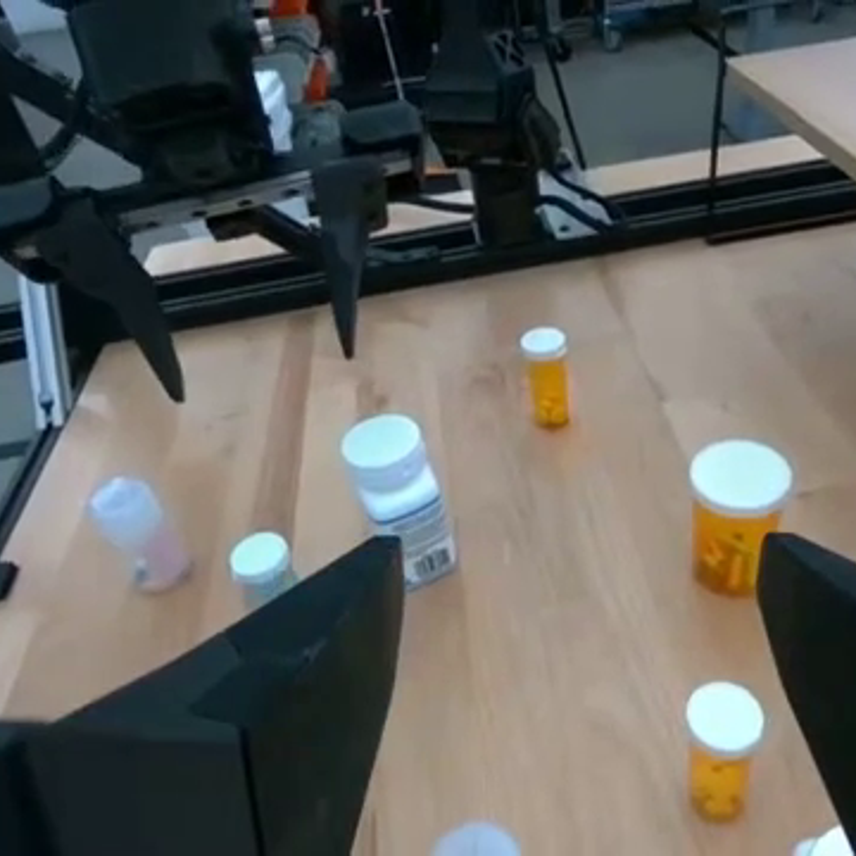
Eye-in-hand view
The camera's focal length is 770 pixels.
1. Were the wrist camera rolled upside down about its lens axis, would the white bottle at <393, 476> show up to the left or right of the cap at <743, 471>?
right
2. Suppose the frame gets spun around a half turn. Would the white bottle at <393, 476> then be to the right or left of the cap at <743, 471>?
right
